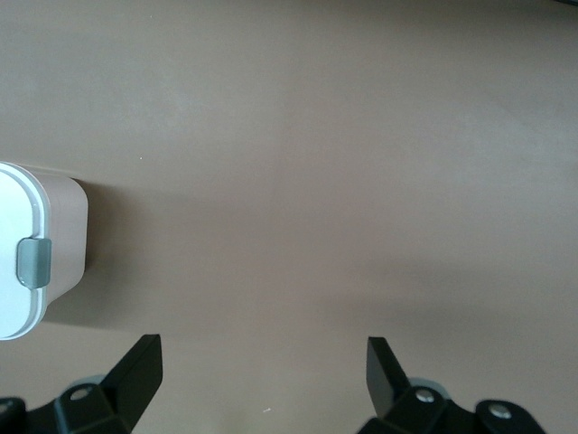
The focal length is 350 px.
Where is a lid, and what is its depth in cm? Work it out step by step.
Pixel: (24, 208)
Endpoints: (25, 170), (25, 332)
Span in the image = 332 - 170 = 162 px
Real span ~ 21.8 cm
Depth = focal length * real span / span in the image = 350 * 21.8 / 162 = 47.1 cm
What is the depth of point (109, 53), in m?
0.55
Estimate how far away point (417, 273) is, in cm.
59.4
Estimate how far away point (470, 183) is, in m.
0.57
